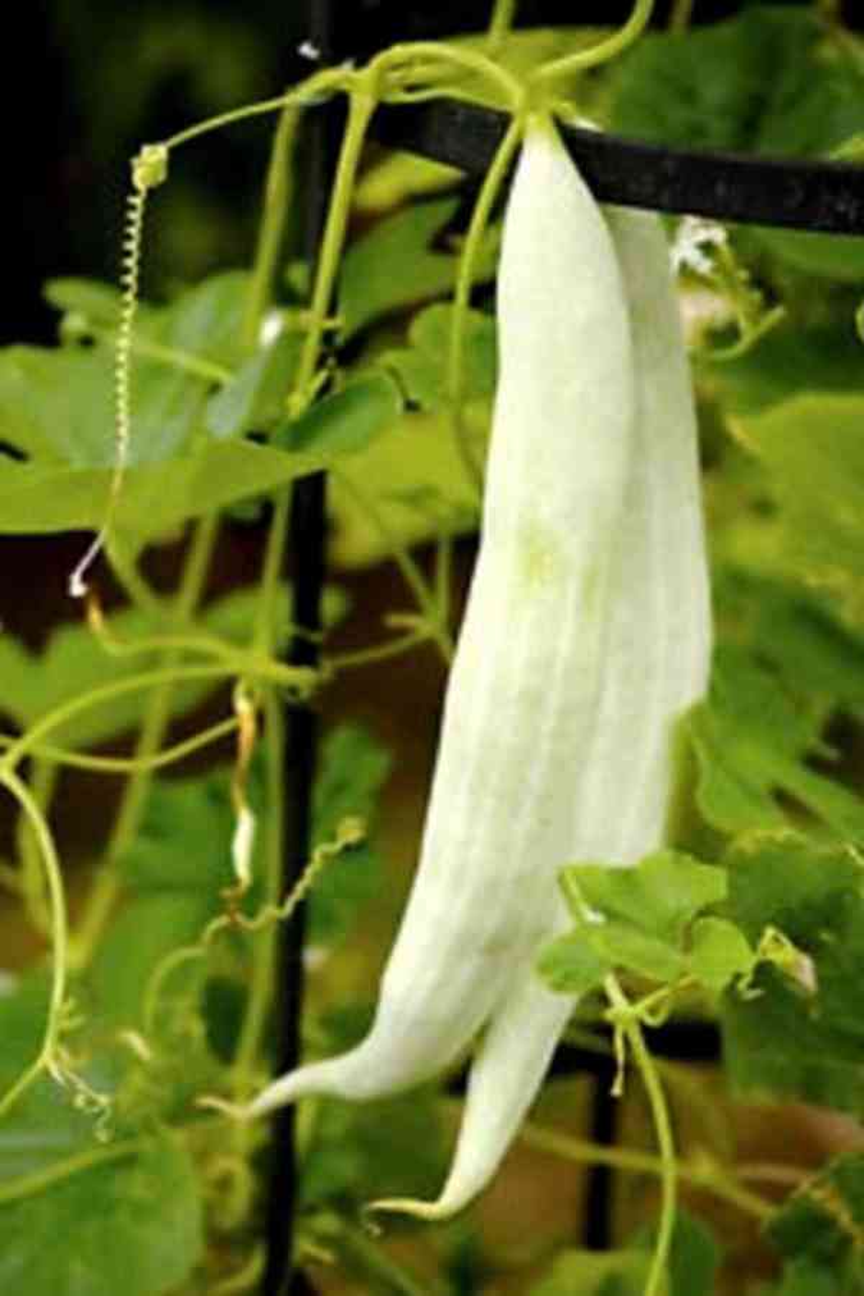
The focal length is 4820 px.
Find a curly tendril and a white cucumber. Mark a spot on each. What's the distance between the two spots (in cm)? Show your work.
Curly tendril: pixel (126, 330), depth: about 94.8 cm
White cucumber: pixel (625, 707), depth: about 94.1 cm
Gap in the image plane: about 12.3 cm
Depth gap = 94.8 - 94.1 = 0.7 cm
Straight-line distance = sqrt(gap in the image plane^2 + depth gap^2) = sqrt(12.3^2 + 0.7^2) = 12.3 cm
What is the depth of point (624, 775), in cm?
94.7
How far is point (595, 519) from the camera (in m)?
0.918
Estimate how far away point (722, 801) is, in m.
0.945
